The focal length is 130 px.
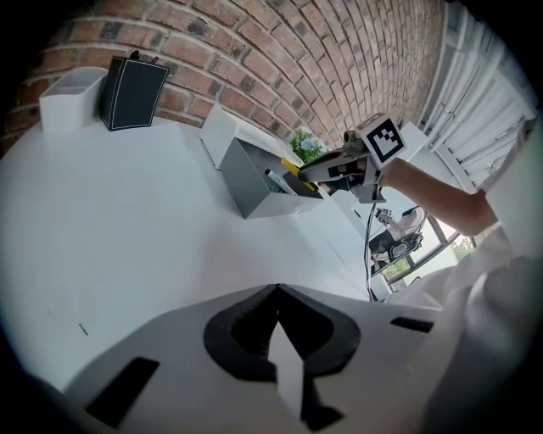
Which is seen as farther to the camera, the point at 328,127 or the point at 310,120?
the point at 328,127

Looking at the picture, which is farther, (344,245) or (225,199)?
(344,245)

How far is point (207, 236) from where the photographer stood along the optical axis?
0.127 meters

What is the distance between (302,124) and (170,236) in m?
0.596

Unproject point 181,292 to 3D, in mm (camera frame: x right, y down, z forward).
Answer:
(-73, 58, 81)

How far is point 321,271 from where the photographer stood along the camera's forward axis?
218mm

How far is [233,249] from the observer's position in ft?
0.455

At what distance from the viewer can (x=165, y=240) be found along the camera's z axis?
0.315ft

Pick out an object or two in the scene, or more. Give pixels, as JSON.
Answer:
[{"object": "white bin", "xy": [70, 101]}, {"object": "black holder", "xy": [131, 91]}]

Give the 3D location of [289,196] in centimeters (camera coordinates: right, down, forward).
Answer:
(2.4, -3.4, 18.6)

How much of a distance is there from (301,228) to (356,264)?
0.264 m

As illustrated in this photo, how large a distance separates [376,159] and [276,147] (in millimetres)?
238

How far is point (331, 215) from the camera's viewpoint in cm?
50.8

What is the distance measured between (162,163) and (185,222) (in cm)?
10.8

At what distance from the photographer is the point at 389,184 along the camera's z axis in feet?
0.656

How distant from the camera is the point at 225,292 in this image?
0.104m

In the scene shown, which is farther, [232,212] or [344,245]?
[344,245]

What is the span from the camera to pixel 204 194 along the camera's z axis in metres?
0.161
